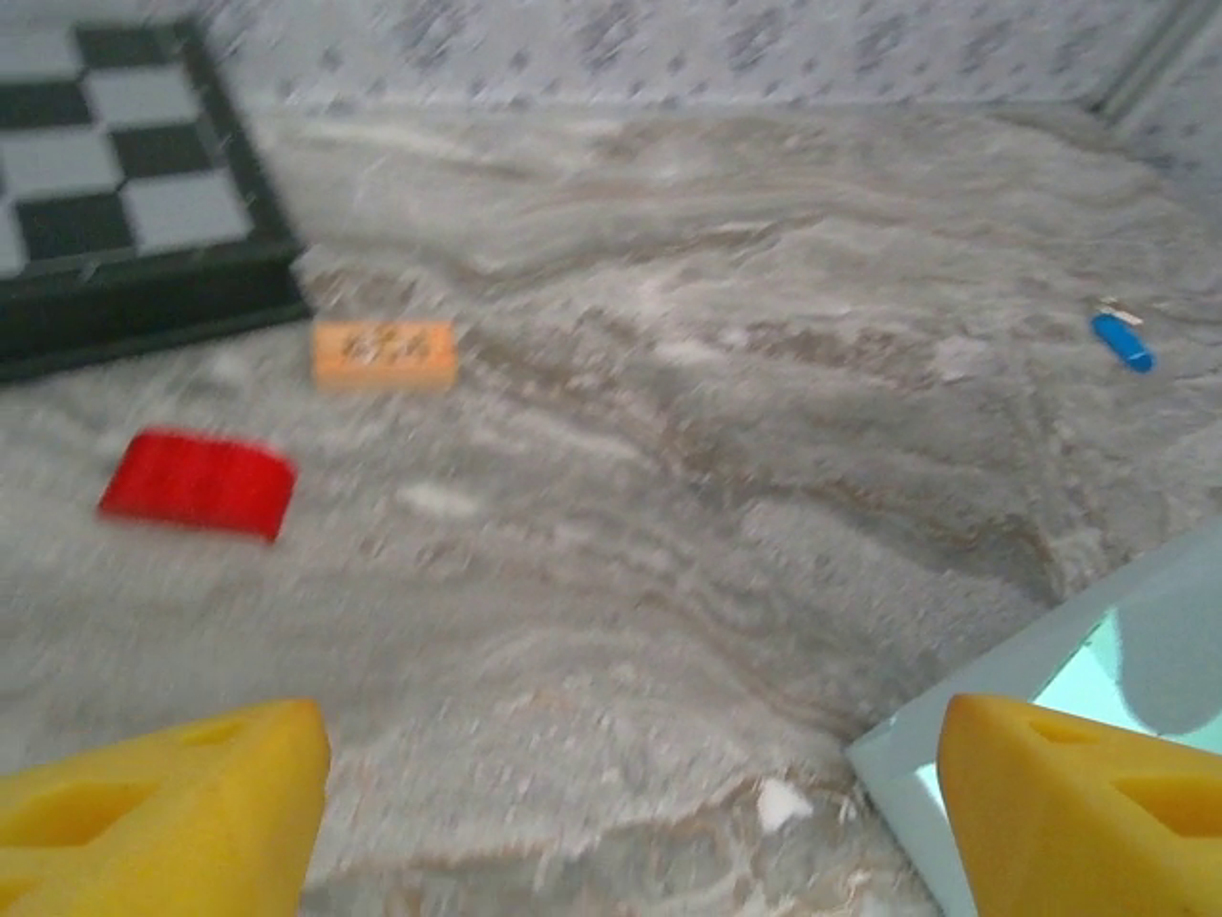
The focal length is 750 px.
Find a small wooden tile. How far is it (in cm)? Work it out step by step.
Location: (358, 354)
Endpoints: (314, 356), (455, 356)
Span in pixels = 455 - 314 = 141 px
True span ~ 6.0 cm
Distance = focal length * true span / span in pixels = 750 * 6.0 / 141 = 31.9 cm
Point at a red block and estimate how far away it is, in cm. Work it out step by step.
Location: (180, 478)
Endpoints: (191, 527), (206, 438)
Span in pixels = sqrt((206 - 191)**2 + (527 - 438)**2) = 90 px
True span ~ 3.4 cm
Distance = focal length * true span / span in pixels = 750 * 3.4 / 90 = 28.3 cm
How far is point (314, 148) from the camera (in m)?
0.414
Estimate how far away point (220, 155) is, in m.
0.337
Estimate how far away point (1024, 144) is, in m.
0.617
